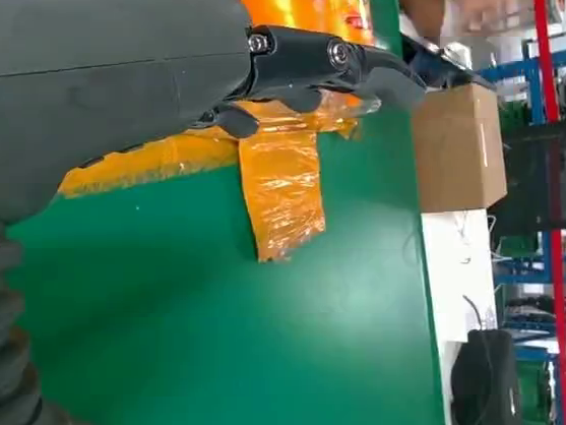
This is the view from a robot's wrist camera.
Which is at less depth: the point at (188, 248) or the point at (562, 404)? Reply in plain English.
Weighing the point at (188, 248) against the point at (562, 404) for camera distance, the nearer is the point at (188, 248).

I want to know how far the point at (309, 14) is from the point at (562, 404). Give it in inches. Reply in plain English.
The point at (562, 404) lies at a distance from the point at (309, 14) of about 105.6 inches.

Estimate depth: the point at (213, 146). Give it in inches. Reply in plain English.
The z-distance from the camera to the point at (213, 146) is 15.0 inches.

In terms of distance to the camera, which is greater: the point at (52, 255) or the point at (309, 14)? Reply in plain English.
Of the point at (52, 255) and the point at (309, 14), the more distant from the viewpoint is the point at (309, 14).

